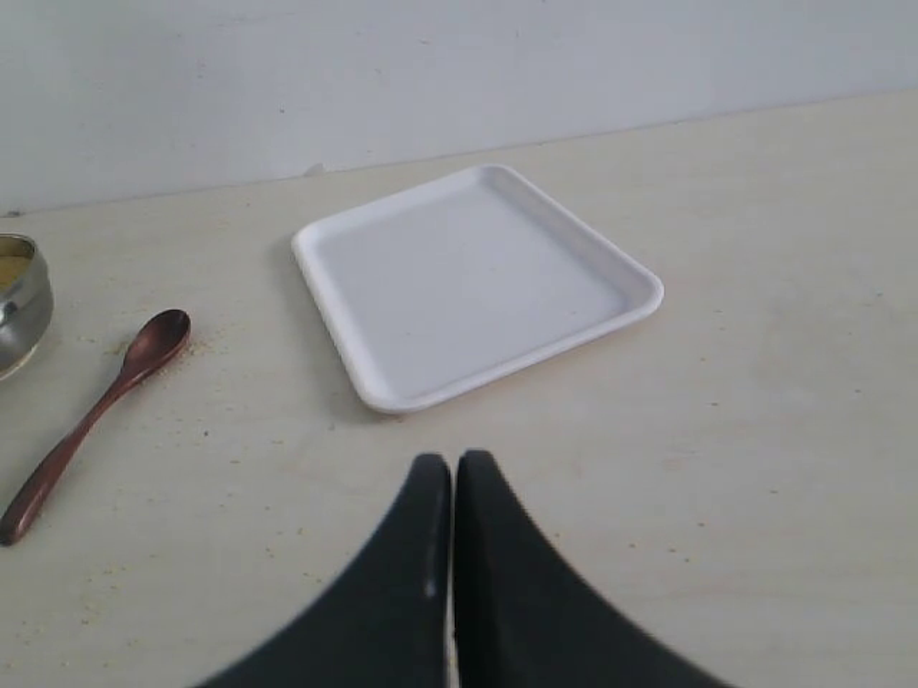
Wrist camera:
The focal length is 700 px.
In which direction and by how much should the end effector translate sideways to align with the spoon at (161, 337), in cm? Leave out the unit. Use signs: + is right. -19.3
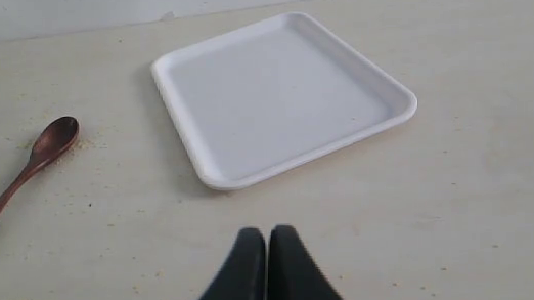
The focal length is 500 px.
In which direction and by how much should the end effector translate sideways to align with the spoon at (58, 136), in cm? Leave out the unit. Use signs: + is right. -19.3
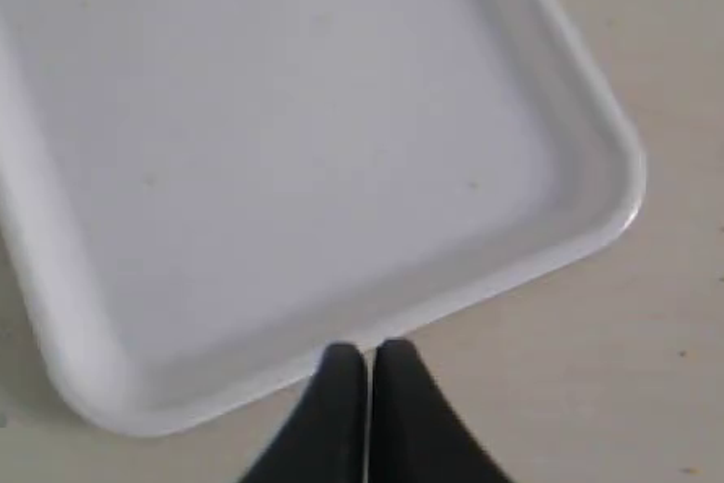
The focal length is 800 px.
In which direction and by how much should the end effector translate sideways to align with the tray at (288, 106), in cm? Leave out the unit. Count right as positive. -2.7
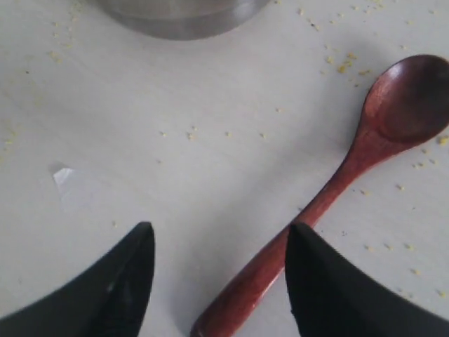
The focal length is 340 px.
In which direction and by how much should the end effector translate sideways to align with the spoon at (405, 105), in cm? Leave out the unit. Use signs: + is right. 9.3
